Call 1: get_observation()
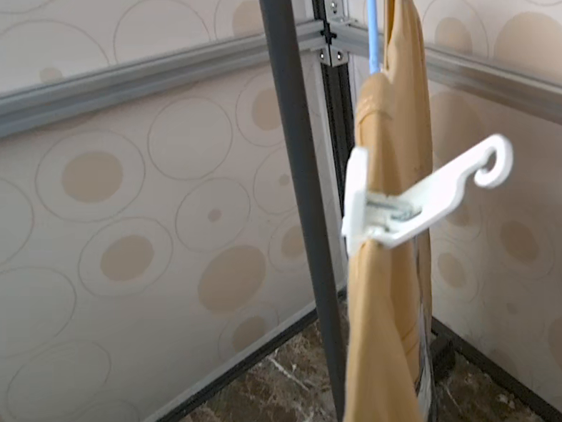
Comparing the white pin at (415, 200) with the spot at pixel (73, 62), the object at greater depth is the spot at pixel (73, 62).
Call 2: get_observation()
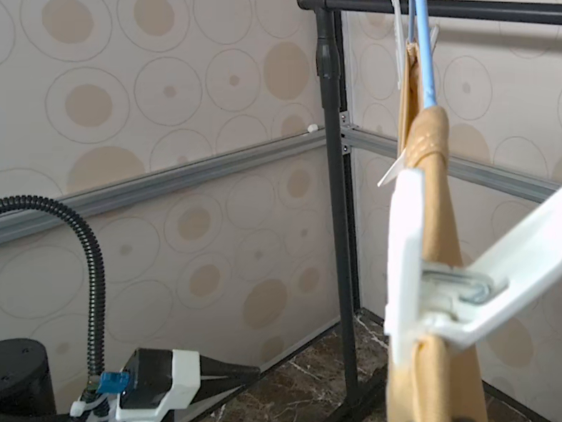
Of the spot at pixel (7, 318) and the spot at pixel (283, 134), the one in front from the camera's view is the spot at pixel (7, 318).
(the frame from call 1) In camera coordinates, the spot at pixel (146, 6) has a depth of 587 mm.
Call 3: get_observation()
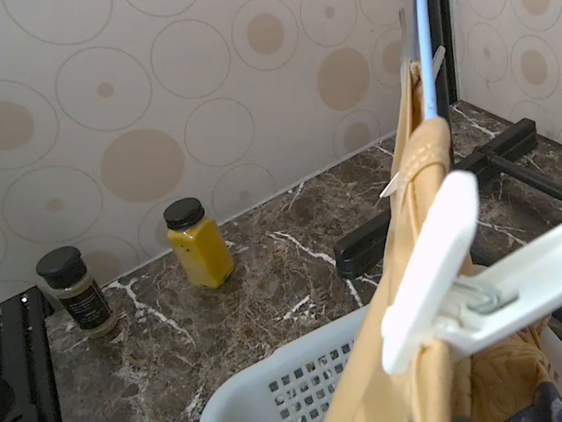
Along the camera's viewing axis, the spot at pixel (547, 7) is 629 mm out.
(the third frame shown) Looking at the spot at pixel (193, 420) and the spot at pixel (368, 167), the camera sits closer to the spot at pixel (193, 420).
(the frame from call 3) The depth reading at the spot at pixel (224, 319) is 633 mm.
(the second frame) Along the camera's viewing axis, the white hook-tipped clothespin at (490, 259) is 92 mm out.
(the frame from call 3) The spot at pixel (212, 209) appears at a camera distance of 849 mm.
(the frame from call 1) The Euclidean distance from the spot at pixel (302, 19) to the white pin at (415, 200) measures 586 mm.
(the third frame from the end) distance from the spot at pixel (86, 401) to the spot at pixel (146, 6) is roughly 472 mm
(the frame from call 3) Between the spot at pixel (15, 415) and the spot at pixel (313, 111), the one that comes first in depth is the spot at pixel (15, 415).
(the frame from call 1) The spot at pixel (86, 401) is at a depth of 746 mm.
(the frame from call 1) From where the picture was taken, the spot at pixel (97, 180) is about 638 mm away.
